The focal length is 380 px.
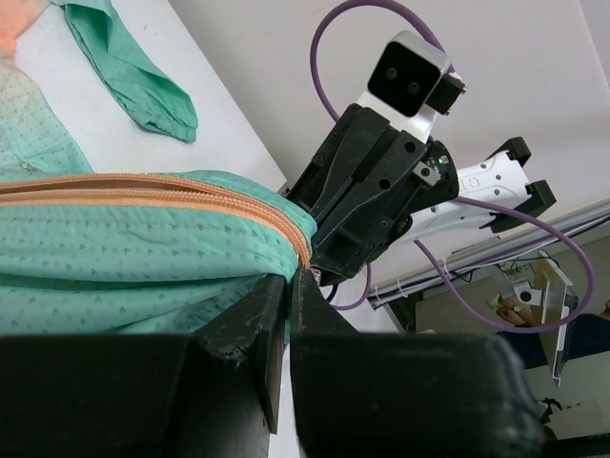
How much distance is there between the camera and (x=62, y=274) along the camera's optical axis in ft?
0.406

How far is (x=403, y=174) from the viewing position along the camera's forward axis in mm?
231

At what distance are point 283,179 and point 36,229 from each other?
63.5cm

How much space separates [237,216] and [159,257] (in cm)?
2.9

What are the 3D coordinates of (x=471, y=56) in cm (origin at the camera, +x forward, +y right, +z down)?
(62.5, 28.0, -29.6)

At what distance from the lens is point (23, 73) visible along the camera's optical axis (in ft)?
1.171

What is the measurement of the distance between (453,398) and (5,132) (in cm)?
40.4

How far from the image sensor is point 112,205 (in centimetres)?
13.3

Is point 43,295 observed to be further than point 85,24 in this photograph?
No

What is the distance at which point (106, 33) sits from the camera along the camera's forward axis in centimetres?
48.0

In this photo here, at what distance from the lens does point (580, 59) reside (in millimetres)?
589

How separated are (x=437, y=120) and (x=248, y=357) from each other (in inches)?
27.92

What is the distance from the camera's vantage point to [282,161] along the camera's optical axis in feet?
2.672

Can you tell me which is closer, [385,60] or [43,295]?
[43,295]

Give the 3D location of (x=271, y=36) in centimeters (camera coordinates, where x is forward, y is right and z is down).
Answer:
(70.6, -6.5, -37.1)

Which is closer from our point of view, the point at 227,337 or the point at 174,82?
the point at 227,337

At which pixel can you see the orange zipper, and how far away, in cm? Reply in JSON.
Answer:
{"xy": [144, 185], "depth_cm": 14.0}

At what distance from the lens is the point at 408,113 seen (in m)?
0.262
